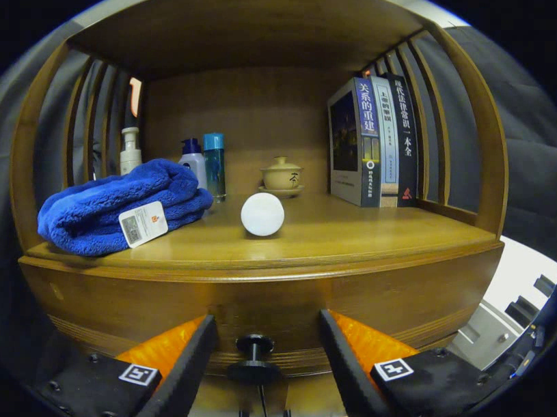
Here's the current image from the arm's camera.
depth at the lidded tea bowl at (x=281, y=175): 42.8 cm
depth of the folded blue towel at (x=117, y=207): 16.2 cm
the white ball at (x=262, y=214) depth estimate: 20.3 cm
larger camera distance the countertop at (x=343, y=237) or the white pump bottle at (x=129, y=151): the white pump bottle
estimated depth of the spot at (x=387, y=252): 15.6 cm
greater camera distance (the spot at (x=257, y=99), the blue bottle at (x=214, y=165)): the spot at (x=257, y=99)
